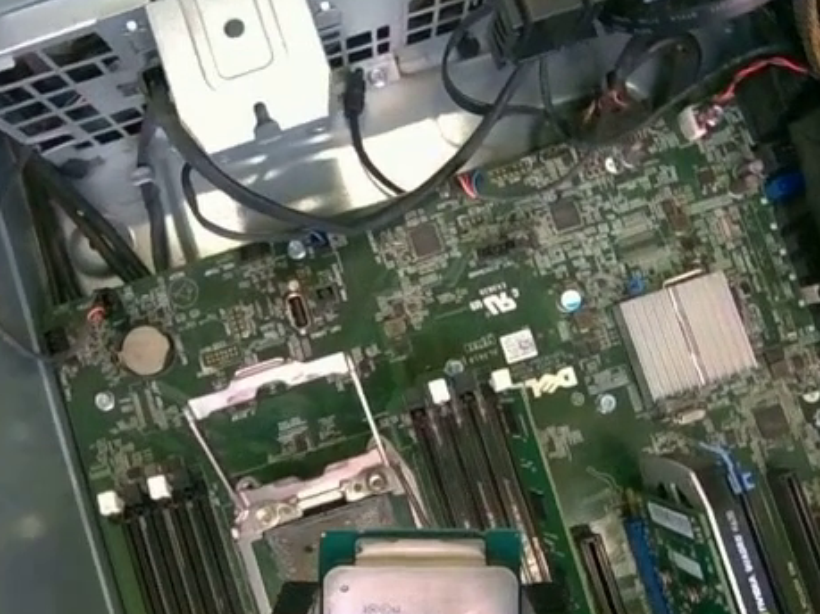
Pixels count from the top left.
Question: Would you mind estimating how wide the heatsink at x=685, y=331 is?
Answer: 4.4 cm

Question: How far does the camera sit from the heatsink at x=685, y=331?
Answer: 27.8 cm

